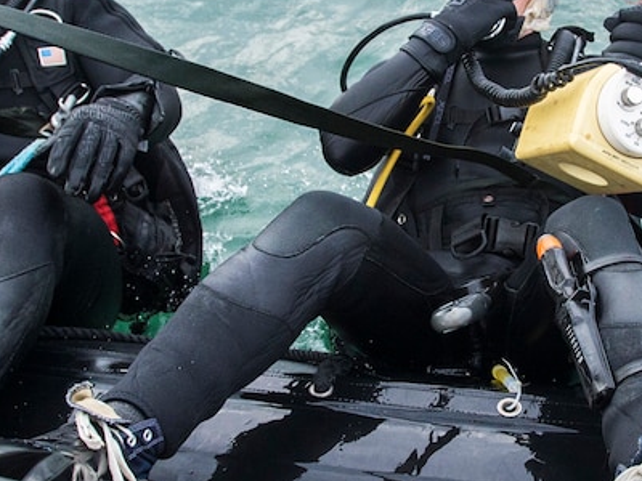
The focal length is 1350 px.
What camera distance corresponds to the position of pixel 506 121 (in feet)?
11.2

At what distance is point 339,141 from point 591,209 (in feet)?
2.38

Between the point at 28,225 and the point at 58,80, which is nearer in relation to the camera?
the point at 28,225

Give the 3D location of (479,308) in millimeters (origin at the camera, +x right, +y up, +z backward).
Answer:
(340, -147, -2988)

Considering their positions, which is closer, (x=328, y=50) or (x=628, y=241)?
(x=628, y=241)

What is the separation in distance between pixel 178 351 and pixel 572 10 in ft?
13.5

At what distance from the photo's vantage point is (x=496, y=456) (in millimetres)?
2566

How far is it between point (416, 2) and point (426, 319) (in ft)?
11.3

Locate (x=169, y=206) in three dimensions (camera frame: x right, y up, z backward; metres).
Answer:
(-0.42, 0.10, -3.70)

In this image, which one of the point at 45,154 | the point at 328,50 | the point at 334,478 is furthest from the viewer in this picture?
the point at 328,50

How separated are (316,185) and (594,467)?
9.13 ft

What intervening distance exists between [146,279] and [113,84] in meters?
0.60

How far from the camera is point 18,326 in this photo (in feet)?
8.75

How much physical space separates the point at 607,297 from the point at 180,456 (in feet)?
2.84

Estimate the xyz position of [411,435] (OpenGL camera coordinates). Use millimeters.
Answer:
(170, -371, -2617)

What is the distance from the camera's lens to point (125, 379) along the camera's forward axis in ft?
7.87

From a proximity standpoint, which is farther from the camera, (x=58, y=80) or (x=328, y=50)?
(x=328, y=50)

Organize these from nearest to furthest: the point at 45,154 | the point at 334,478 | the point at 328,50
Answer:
1. the point at 334,478
2. the point at 45,154
3. the point at 328,50

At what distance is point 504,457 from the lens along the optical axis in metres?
2.56

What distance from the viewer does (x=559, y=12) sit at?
20.3 ft

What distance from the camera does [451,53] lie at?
328 cm

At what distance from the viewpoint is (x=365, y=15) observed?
6.26 m

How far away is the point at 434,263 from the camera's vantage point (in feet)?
9.85
